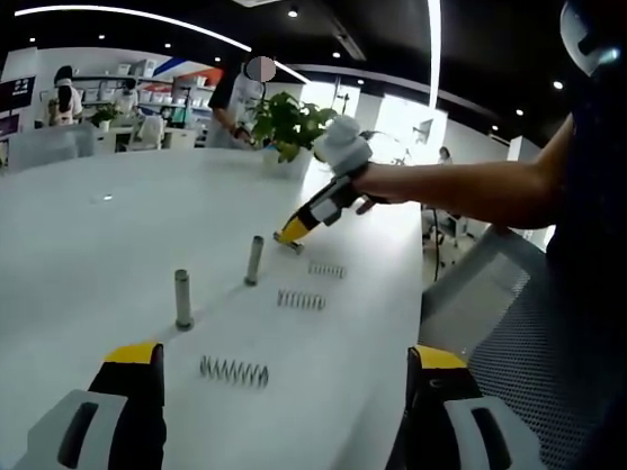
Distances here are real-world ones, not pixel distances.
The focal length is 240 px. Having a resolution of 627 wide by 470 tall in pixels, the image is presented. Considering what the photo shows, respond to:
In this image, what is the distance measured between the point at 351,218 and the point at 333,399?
1.621 ft

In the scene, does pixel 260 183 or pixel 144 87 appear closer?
pixel 260 183

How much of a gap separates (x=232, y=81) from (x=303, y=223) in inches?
58.47

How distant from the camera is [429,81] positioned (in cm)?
373.6

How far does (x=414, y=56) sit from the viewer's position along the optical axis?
10.406 ft

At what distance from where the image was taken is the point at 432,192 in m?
0.292

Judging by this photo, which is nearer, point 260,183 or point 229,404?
point 229,404

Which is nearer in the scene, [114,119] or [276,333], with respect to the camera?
[276,333]

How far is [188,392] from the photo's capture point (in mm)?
124

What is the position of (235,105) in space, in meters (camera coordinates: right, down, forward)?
(-0.503, -0.882, 1.377)

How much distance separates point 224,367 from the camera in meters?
0.156

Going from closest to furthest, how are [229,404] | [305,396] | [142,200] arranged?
[229,404] < [305,396] < [142,200]

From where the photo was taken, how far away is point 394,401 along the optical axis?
161 millimetres

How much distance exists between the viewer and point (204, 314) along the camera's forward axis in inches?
7.88

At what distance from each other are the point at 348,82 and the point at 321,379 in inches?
242.48

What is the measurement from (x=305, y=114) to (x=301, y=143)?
0.363 feet

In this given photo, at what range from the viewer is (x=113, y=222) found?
0.285 meters

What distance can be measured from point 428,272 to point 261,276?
2729mm

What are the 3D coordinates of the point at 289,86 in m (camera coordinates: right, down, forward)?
(-0.534, -3.931, 5.391)

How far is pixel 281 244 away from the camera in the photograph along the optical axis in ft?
1.235

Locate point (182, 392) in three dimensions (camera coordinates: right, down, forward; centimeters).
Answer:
(-8.9, 11.2, 12.2)

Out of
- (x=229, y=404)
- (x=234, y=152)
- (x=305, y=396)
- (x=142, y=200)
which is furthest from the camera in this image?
(x=234, y=152)

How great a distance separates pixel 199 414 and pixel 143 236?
0.875 feet
